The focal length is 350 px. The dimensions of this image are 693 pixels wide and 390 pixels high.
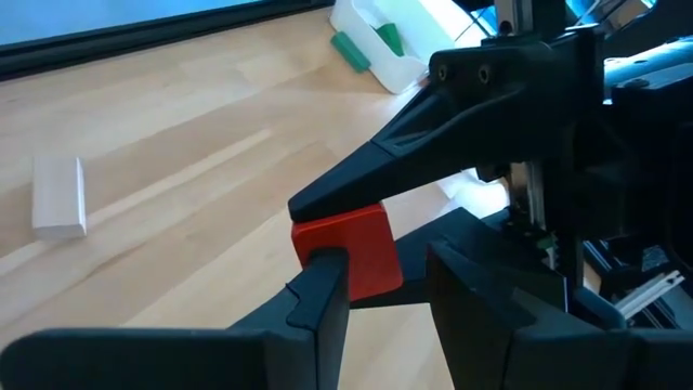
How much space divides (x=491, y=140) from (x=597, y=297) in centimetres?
9.3

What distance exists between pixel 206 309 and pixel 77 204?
0.135 m

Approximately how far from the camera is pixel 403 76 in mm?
576

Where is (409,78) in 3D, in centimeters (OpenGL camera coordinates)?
(9.9, 19.9, -57.8)

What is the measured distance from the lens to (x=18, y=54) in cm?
31.6

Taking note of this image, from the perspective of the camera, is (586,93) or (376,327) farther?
(376,327)

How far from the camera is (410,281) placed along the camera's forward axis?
122mm

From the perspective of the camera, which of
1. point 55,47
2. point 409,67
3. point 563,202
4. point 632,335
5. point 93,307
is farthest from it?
point 409,67

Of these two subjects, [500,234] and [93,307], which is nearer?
[500,234]

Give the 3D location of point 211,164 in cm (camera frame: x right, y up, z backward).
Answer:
(-15.0, 3.8, -38.0)

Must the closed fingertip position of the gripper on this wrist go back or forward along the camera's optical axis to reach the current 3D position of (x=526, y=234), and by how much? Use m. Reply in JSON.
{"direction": "forward", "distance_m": 0.026}

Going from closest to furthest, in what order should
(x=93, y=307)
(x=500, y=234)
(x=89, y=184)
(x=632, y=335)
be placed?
(x=632, y=335) < (x=500, y=234) < (x=93, y=307) < (x=89, y=184)

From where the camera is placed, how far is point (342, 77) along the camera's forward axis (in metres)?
0.563

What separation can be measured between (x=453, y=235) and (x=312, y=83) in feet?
1.413

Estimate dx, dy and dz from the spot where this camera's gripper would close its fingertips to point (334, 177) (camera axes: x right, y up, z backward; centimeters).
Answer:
(-1.5, 2.6, -0.2)

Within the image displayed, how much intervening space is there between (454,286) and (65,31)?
1.482 feet

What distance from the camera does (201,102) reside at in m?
0.408

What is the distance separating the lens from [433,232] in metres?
0.148

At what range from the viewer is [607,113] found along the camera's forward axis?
4.08 inches

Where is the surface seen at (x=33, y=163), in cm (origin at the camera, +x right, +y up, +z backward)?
(-27.1, 3.1, -29.6)

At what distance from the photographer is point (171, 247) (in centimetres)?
32.3

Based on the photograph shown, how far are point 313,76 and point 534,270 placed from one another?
1.555 ft

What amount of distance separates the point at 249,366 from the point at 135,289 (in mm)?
313

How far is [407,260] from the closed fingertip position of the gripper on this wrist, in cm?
2.6

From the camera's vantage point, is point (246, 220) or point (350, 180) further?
point (246, 220)

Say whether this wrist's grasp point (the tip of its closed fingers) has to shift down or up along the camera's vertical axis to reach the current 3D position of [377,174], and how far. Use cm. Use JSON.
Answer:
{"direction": "up", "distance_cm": 2.6}

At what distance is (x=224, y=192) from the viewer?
374 millimetres
